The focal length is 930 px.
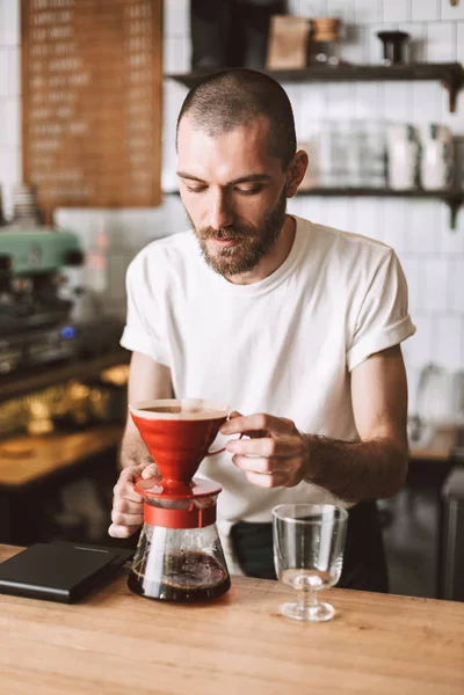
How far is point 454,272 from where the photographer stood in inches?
156

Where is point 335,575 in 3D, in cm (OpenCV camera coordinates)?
(15, 33, 136)

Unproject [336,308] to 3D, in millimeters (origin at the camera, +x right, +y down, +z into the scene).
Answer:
(213, -79, 1887)

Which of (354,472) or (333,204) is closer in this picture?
(354,472)

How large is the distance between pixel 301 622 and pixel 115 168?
11.1 feet

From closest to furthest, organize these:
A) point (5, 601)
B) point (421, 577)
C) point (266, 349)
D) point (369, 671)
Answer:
point (369, 671) → point (5, 601) → point (266, 349) → point (421, 577)

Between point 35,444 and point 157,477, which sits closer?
point 157,477

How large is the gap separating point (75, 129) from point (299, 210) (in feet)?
3.89

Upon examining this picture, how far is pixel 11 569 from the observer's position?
150cm

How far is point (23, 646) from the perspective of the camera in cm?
128

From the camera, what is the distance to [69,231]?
4.52m

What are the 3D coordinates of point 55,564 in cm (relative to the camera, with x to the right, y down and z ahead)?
(-29, 36, 153)

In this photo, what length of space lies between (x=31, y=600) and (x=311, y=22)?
3.04m

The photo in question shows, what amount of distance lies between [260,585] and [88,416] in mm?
2731

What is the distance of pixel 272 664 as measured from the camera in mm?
1229

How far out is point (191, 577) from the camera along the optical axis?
1.44 m

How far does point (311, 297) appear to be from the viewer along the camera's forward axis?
191 centimetres

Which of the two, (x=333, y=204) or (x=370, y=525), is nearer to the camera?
(x=370, y=525)

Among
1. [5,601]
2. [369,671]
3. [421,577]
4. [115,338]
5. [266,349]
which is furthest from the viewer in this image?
[115,338]

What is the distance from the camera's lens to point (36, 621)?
1365 millimetres

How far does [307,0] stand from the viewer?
4008 millimetres

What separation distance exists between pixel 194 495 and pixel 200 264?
683 millimetres

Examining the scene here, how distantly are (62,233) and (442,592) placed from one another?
222 cm
